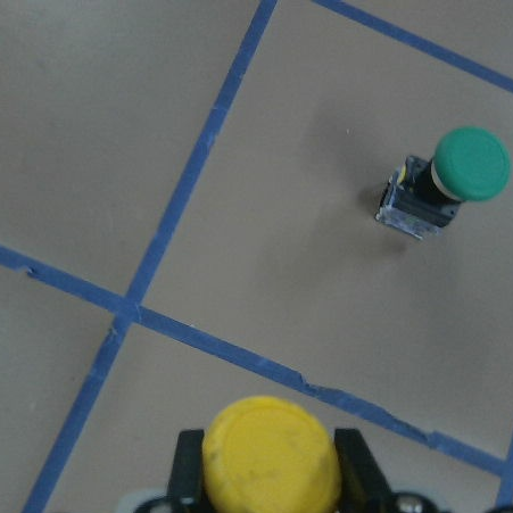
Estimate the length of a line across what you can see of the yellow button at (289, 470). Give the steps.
Real size ≈ 3.5 cm
Edges: (204, 470), (338, 470)
Size in pixels = 338 - 204 = 134 px
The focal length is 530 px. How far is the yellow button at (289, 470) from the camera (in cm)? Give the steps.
Depth = focal length · real size / size in pixels = 530 · 3.5 / 134 = 13.8 cm
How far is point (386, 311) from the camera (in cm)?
31.4
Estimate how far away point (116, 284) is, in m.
0.298
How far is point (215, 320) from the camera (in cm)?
30.1
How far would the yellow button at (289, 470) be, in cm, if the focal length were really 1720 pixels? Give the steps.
Depth = focal length · real size / size in pixels = 1720 · 3.5 / 134 = 44.9 cm
